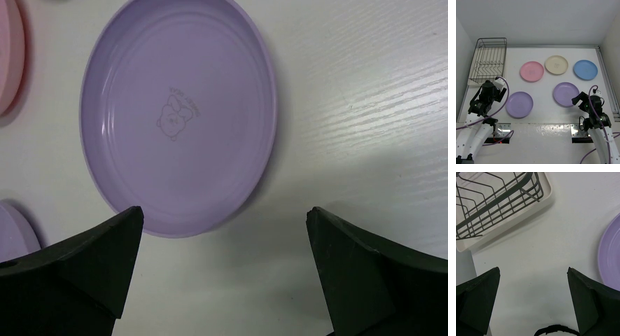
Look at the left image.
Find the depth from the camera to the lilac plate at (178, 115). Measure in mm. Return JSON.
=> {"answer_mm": 236}
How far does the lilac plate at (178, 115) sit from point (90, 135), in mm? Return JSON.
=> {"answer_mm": 96}
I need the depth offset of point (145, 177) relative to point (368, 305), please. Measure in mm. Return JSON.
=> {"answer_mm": 175}
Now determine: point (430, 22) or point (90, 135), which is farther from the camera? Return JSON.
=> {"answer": "point (90, 135)"}
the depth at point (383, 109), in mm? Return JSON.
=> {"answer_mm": 165}
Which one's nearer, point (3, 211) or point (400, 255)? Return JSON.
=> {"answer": "point (400, 255)"}
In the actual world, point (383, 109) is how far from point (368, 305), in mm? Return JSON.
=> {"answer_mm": 123}
